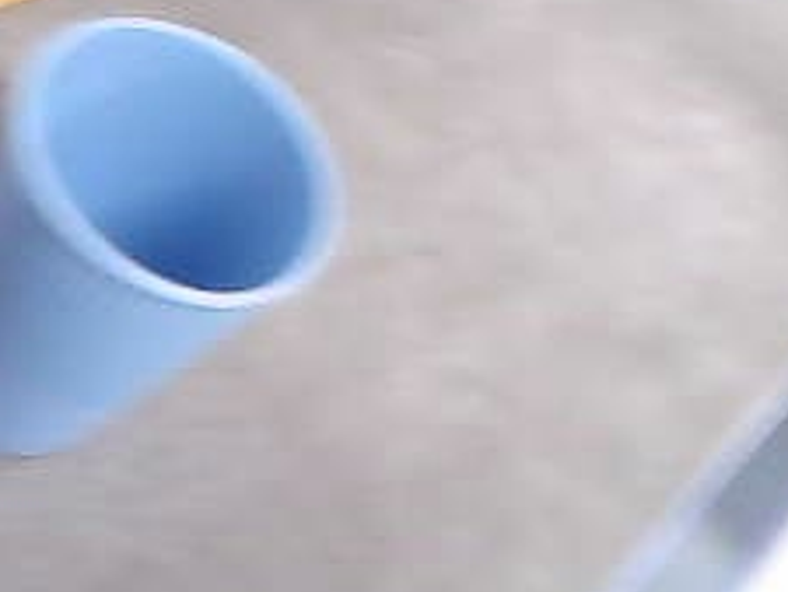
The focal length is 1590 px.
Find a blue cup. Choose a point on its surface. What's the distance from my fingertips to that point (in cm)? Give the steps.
Where the fingertips would meet: at (354, 495), depth ≈ 13.3 cm
Blue cup: at (155, 204), depth ≈ 43.6 cm
Ahead = object depth - fingertip depth = 43.6 - 13.3 = 30.3 cm
Right of the fingertips ≈ -5.5 cm
Down from the fingertips ≈ -1.8 cm
Distance = √(ahead² + right² + down²) = √(30.3² + (-5.5)² + (-1.8)²) = 30.8 cm
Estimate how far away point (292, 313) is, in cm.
51.5
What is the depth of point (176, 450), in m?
0.46
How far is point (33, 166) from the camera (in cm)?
36.1
